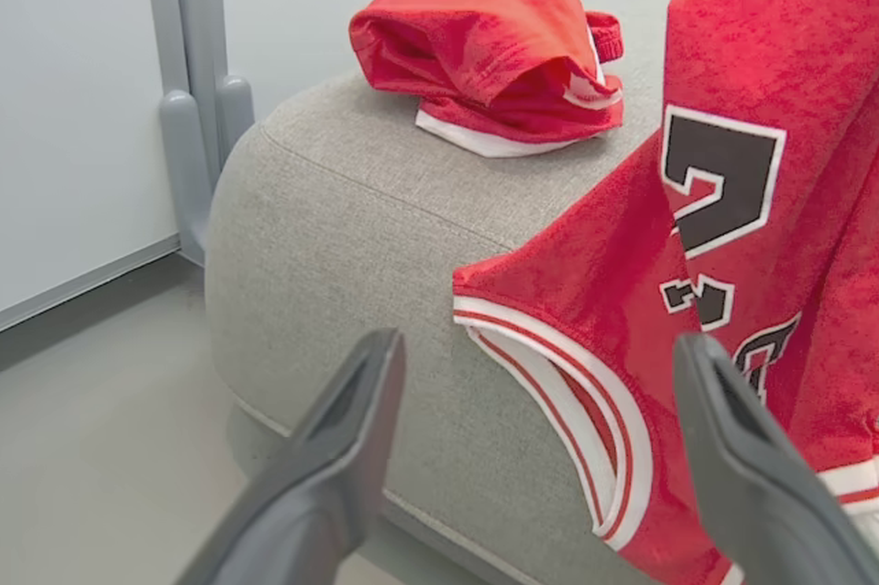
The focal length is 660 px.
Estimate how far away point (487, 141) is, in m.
0.395
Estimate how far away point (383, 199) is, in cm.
38.8
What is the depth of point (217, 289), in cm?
46.3
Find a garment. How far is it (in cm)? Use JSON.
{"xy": [479, 39], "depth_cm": 36.2}
